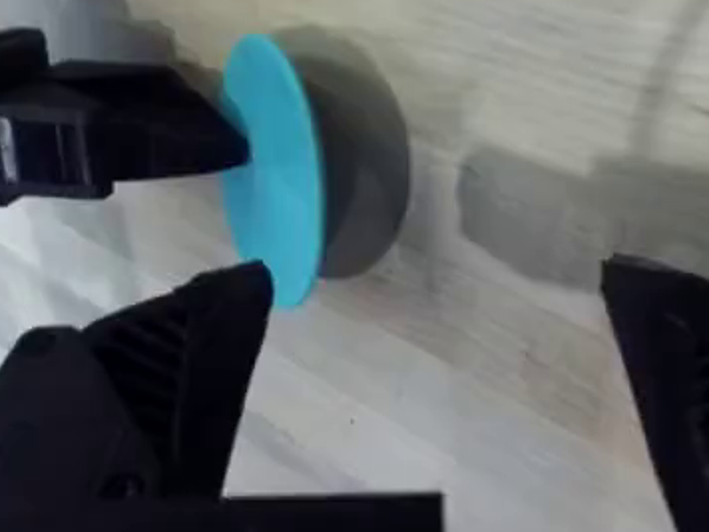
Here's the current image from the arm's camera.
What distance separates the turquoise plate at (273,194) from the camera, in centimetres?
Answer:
31 cm.
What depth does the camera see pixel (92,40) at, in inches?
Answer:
16 in.
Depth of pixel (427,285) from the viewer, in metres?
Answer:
0.31 m.
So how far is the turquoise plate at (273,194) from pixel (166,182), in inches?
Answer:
4 in.
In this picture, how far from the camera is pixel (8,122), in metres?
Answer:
0.29 m.
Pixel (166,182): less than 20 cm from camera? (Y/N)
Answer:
N.
